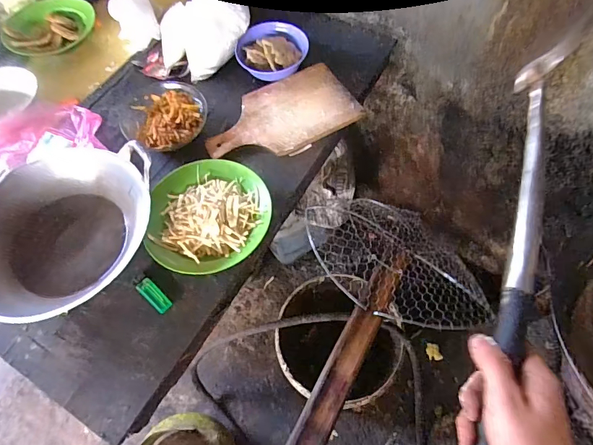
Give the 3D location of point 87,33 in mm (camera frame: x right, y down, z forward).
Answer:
(-560, -507, 1098)

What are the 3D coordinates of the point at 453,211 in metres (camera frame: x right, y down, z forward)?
(0.522, -0.037, 1.364)

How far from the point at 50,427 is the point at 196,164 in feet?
3.750

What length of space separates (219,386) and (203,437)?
290 millimetres

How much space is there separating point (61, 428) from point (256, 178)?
1181mm

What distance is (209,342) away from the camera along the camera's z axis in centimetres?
140.9

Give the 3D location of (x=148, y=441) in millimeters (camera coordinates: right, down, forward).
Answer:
(-389, 576, 1075)

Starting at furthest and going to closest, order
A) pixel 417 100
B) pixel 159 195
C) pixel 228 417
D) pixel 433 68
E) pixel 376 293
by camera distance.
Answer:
pixel 228 417, pixel 417 100, pixel 433 68, pixel 159 195, pixel 376 293

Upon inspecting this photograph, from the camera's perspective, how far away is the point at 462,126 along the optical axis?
41.95 inches

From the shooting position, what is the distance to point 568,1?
0.714m

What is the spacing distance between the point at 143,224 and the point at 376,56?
0.713 meters

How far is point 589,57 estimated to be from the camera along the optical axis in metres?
0.782

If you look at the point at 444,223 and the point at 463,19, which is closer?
the point at 463,19

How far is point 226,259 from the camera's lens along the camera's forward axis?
0.663 meters

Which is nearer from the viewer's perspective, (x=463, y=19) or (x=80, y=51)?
(x=463, y=19)

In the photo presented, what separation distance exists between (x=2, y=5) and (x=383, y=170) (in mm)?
1213

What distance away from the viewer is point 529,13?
0.764m

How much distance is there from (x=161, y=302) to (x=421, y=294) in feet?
1.312

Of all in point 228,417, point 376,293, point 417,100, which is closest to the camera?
point 376,293

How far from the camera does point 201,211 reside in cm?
68.4

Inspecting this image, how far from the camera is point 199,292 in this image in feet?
2.168

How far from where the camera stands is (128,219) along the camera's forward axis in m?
0.698

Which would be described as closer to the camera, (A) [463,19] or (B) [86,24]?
(A) [463,19]
